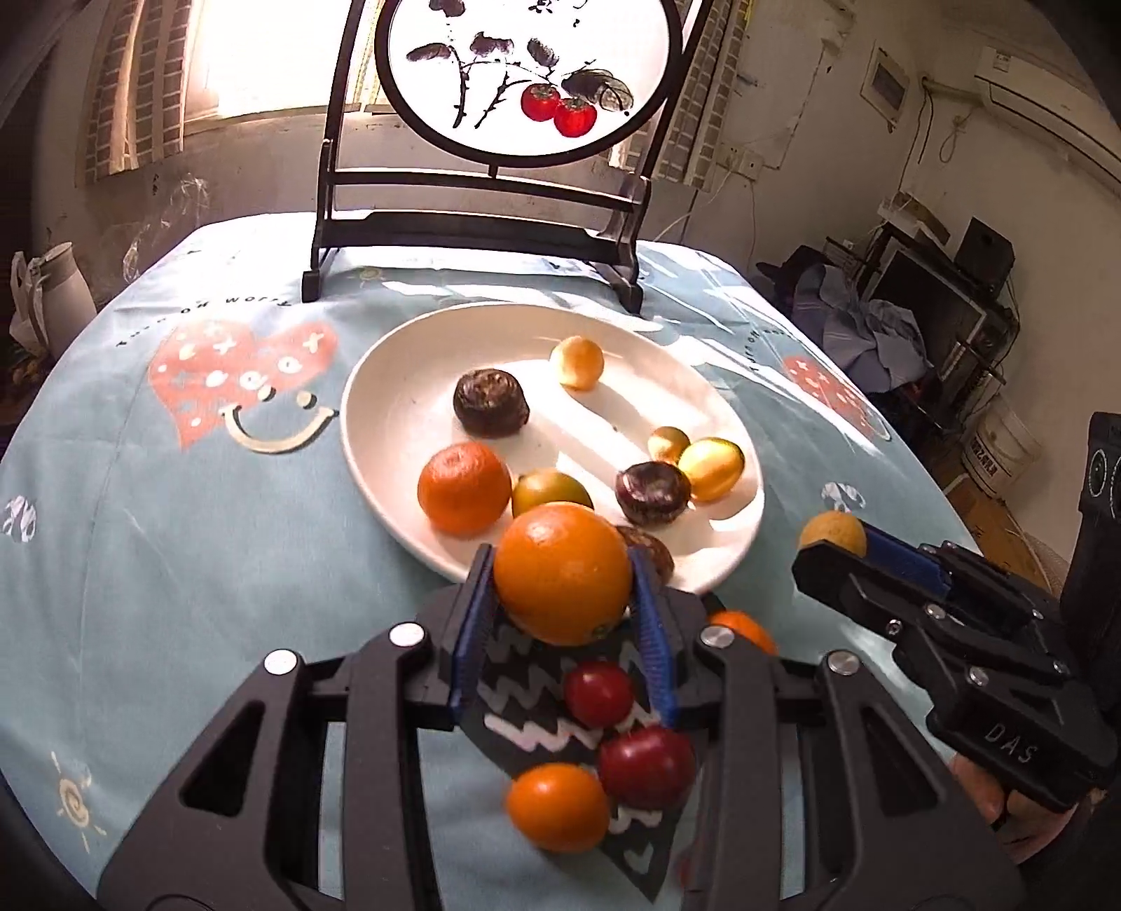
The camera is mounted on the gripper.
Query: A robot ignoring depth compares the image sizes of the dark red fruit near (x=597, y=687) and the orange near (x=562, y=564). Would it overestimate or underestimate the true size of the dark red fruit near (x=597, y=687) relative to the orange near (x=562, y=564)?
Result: Underestimate
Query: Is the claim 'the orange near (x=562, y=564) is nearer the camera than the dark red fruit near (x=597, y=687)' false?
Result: No
